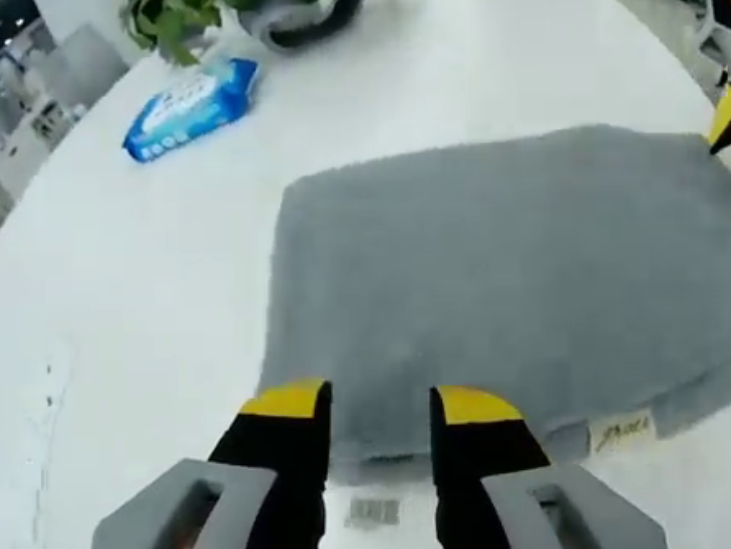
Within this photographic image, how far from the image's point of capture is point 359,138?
0.276 metres

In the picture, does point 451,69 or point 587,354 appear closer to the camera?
point 587,354

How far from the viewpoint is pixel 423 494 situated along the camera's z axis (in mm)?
137

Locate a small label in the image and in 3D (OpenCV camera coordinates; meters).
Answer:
(623,431), at (0.126, 0.082, 0.124)

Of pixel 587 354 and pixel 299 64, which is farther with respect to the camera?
pixel 299 64

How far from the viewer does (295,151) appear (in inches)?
11.21

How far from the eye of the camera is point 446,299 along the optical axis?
7.18 inches

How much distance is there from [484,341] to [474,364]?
13 mm

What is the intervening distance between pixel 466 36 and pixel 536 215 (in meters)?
0.310

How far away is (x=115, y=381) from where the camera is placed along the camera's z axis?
0.201m

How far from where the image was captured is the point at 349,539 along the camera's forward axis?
131 millimetres

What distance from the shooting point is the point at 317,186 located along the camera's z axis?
0.249 metres

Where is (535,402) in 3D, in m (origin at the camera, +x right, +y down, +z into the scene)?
(0.080, 0.063, 0.144)

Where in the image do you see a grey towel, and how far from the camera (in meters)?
[525, 271], 0.181 meters

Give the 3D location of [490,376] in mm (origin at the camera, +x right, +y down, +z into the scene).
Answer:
(60, 50, 155)

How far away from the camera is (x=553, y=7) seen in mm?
391

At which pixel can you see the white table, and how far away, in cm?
[131,320], 22.7 cm

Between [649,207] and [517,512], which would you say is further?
[649,207]

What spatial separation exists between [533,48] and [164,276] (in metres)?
0.459

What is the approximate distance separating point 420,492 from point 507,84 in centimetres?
34.1
